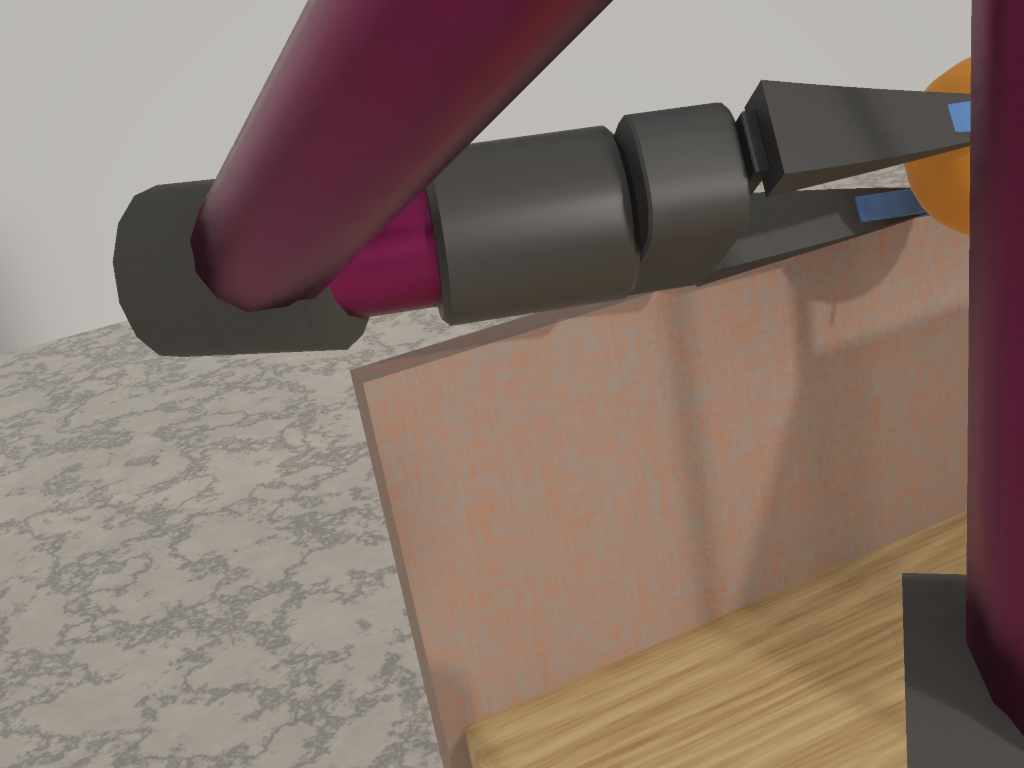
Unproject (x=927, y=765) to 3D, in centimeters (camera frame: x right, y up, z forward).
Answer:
(7.3, -6.7, 19.6)

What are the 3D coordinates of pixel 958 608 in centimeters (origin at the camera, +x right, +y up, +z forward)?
(8.4, -4.2, 21.2)

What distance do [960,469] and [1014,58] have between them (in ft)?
1.81

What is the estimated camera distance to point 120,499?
2.83 metres

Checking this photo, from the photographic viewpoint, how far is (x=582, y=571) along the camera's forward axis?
551 millimetres

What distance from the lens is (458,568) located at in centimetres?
52.1

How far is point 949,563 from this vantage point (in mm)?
608

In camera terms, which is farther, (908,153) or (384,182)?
(908,153)

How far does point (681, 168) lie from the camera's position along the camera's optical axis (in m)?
0.40

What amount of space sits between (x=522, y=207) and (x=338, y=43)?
0.17 m

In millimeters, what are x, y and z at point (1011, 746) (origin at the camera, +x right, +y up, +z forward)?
(86, -62, 192)

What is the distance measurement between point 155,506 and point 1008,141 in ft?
9.19

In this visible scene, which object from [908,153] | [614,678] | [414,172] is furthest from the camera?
[614,678]

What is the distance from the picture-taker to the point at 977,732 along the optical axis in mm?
194

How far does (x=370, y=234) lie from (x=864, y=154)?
0.610 feet

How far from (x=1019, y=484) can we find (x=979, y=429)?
0.036ft

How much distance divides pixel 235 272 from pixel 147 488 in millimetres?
2645

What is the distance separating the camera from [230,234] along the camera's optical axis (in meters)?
0.36

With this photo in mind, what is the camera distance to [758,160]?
40.1cm

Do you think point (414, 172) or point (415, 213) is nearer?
point (414, 172)

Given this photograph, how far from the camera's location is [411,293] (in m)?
0.42

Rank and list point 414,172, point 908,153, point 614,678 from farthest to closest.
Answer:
point 614,678, point 908,153, point 414,172

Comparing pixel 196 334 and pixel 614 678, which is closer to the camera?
pixel 196 334
